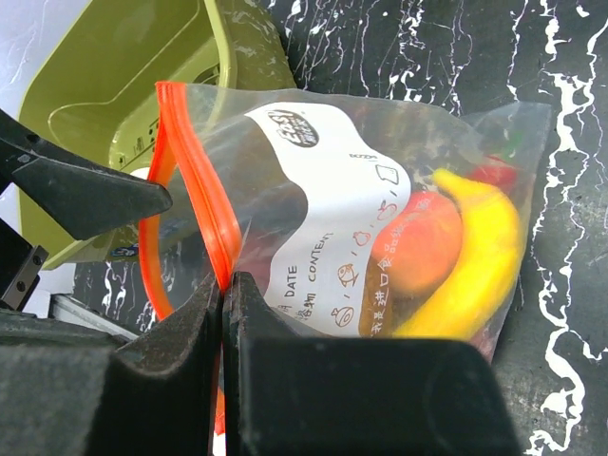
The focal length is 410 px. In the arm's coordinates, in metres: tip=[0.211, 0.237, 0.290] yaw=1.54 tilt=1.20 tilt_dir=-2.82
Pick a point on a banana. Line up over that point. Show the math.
Banana: pixel (453, 313)
Spot straight below the gripper: (448, 294)
Offset right in the picture ≈ 0.033 m
Offset up in the picture ≈ -0.015 m
Picture right, in the arm's axes = (cos(yaw), sin(yaw)) = (cos(1.54), sin(1.54)) = (0.031, 1.000)
Picture up, in the arm's axes = (-sin(yaw), cos(yaw)) = (-1.000, 0.031)
Move = offset right × picture right + offset up × picture up = 0.033 × (0.031, 1.000) + (-0.015) × (-1.000, 0.031) = (0.016, 0.033) m
Goal = tip + move = (0.211, 0.237) + (0.016, 0.033) = (0.227, 0.270) m
Length of the move = √(0.016² + 0.033²) = 0.037 m
Lined up to begin with (within 0.02 m)? 0.037 ≥ 0.02, so no
